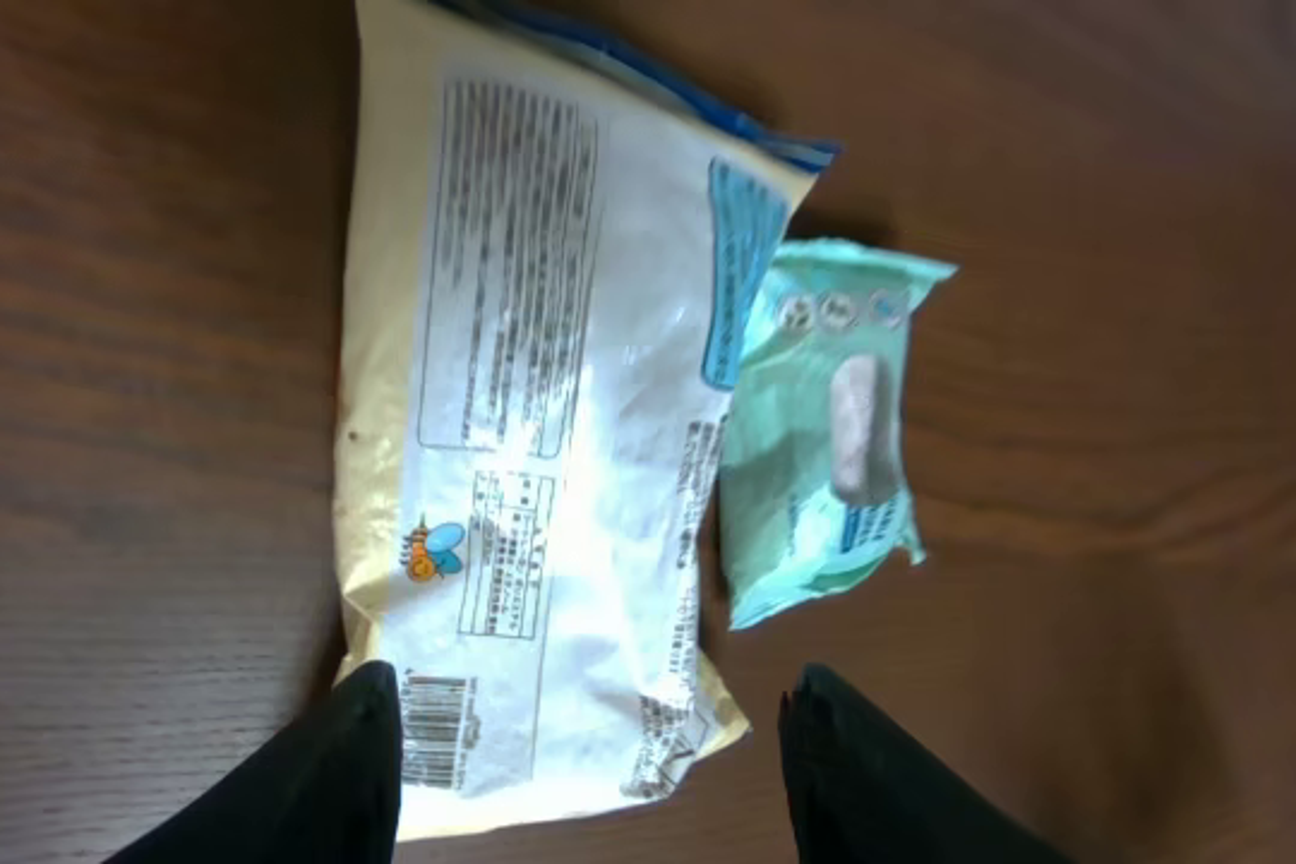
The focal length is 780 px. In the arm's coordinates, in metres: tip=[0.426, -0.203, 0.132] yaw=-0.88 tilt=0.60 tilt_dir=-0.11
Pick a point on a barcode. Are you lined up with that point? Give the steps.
Barcode: at (433, 697)
Spot straight below the gripper: (399, 554)
Error right in the image ≈ 0.006 m
Error up in the image ≈ -0.032 m
Image right, in the arm's axes = (cos(yaw), sin(yaw)) = (cos(-0.88), sin(-0.88)) = (0.637, -0.771)
Image up, in the arm's axes = (-sin(yaw), cos(yaw)) = (0.771, 0.637)
Move = error right × image right + error up × image up = 0.006 × (0.637, -0.771) + (-0.032) × (0.771, 0.637) = (-0.021, -0.025) m
Target = tip + move = (0.426, -0.203) + (-0.021, -0.025) = (0.405, -0.228) m
Distance to move = √((-0.021)² + (-0.025)²) = 0.033 m
Lined up (within 0.02 m)? 0.033 ≥ 0.02, so no
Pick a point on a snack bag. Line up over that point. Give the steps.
Snack bag: at (812, 481)
Spot straight below the gripper: (399, 554)
Error right in the image ≈ 0.120 m
Error up in the image ≈ 0.014 m
Image right, in the arm's axes = (cos(yaw), sin(yaw)) = (cos(-0.88), sin(-0.88)) = (0.637, -0.771)
Image up, in the arm's axes = (-sin(yaw), cos(yaw)) = (0.771, 0.637)
Move = error right × image right + error up × image up = 0.120 × (0.637, -0.771) + 0.014 × (0.771, 0.637) = (0.087, -0.084) m
Target = tip + move = (0.426, -0.203) + (0.087, -0.084) = (0.513, -0.287) m
Distance to move = √(0.087² + (-0.084)²) = 0.121 m
Already lined up (within 0.02 m)? 0.121 ≥ 0.02, so no
